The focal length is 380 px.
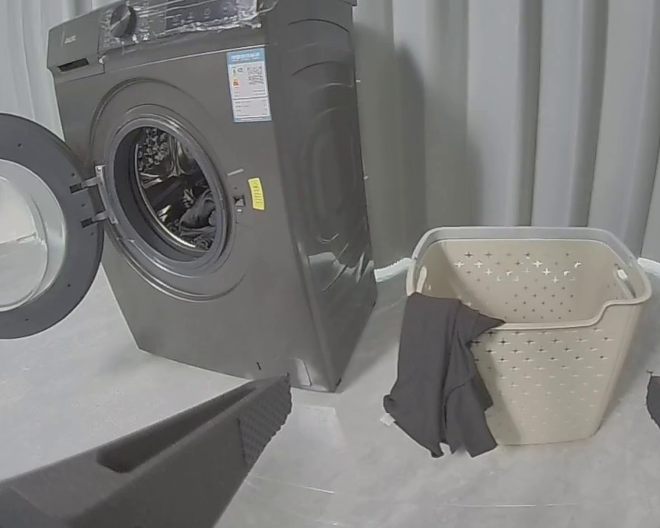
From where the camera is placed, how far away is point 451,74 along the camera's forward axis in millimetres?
932

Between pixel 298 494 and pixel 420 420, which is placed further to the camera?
pixel 298 494

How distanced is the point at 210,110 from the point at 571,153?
90.4 centimetres

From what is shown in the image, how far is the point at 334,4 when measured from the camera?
2.278ft

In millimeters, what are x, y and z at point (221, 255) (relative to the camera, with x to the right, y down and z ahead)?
(-214, -12, 782)

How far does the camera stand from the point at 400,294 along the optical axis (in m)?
1.188

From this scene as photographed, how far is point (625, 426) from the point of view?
1.982ft

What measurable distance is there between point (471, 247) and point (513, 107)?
1.505 feet

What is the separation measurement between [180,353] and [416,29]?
104.8 centimetres

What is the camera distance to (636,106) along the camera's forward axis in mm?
747

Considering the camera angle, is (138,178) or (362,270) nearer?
(138,178)

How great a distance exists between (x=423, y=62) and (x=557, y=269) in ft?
2.112

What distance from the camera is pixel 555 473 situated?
58.9 centimetres

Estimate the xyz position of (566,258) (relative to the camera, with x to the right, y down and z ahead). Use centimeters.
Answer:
(46.5, 0.4, 67.2)

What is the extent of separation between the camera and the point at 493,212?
42.96 inches

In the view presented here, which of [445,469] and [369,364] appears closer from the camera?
[445,469]

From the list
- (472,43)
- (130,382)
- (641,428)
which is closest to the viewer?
(641,428)

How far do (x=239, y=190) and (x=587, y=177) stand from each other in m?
0.934

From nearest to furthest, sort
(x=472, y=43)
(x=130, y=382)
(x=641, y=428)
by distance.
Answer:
(x=641, y=428), (x=472, y=43), (x=130, y=382)

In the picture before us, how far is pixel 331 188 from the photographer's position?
0.798m

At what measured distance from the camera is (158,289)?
91.5cm

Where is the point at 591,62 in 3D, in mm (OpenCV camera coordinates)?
(657, -520, 739)

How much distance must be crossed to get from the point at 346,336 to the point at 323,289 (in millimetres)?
188
